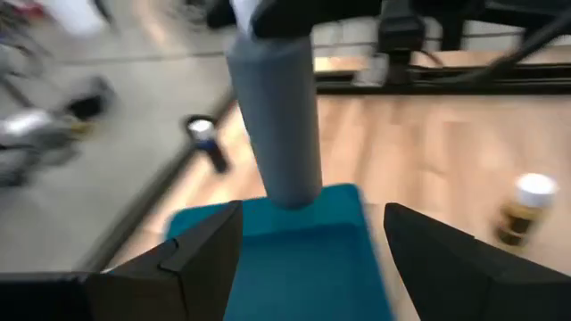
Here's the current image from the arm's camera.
Am I to the right of the white ribbed cap near 536,185, meaning I should slide left? Reply YES or NO.
NO

Along the approach vector, what's the offset from the TCP to the white ribbed cap near 536,185? Measure in m.
about 0.15 m

